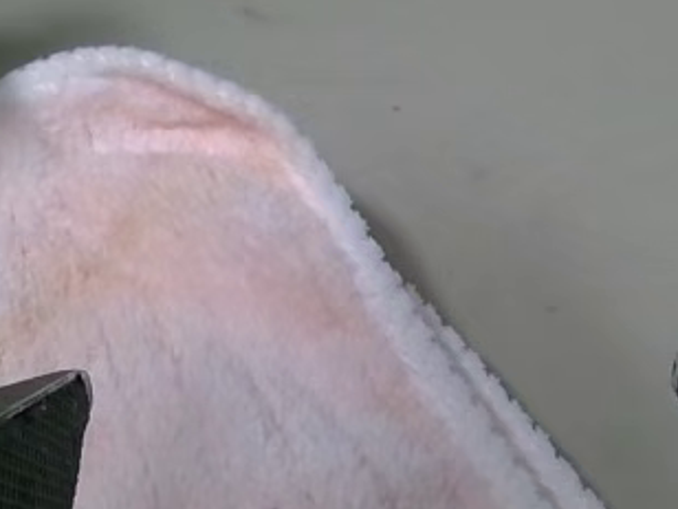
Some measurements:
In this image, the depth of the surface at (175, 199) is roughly 191 millimetres.
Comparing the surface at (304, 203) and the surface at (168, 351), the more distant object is the surface at (304, 203).
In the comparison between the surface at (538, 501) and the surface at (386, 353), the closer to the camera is the surface at (538, 501).
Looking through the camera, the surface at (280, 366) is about 162 millimetres away.
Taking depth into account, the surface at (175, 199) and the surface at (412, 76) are 99 millimetres apart.
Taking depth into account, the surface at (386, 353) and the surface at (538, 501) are 40 millimetres apart.
